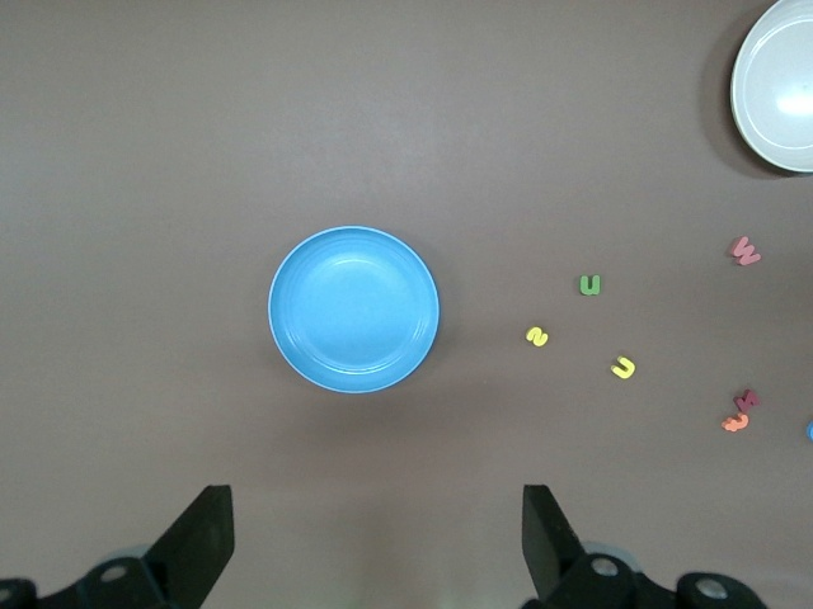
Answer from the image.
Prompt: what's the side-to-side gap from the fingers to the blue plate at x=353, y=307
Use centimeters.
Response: 5.8 cm to the left

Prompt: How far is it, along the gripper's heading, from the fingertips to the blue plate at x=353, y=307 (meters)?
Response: 0.431 m

